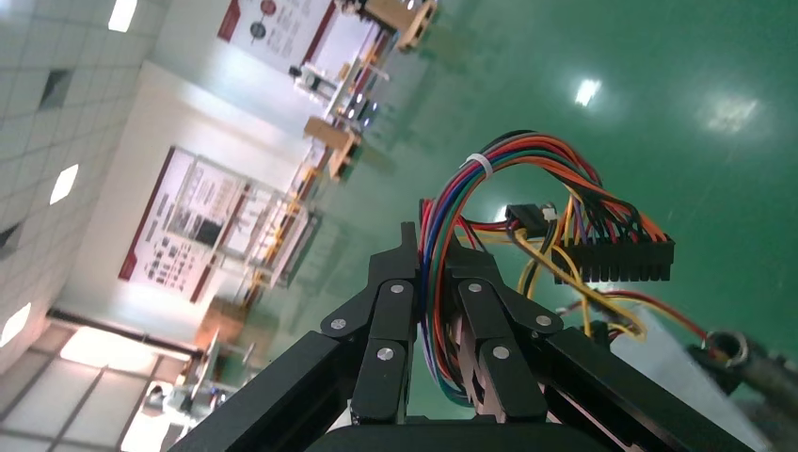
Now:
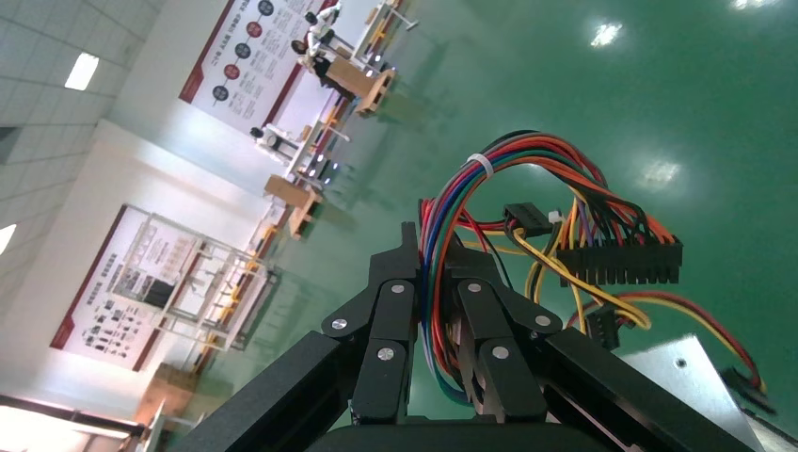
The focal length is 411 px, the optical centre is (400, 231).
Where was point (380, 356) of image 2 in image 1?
on the gripper
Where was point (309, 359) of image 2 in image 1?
on the gripper
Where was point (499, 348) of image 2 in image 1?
on the gripper
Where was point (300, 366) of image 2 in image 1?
on the gripper
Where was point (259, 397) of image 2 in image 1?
on the gripper
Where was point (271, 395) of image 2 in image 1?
on the gripper
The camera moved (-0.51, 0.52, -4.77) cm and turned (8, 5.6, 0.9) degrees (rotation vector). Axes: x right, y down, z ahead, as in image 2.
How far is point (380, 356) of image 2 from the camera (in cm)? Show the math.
Same point in image 1: it moves with the camera, so can't triangulate
Depth by eye: about 9.4 cm
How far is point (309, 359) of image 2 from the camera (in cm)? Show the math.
Same point in image 1: it moves with the camera, so can't triangulate
Depth by eye: about 9.3 cm
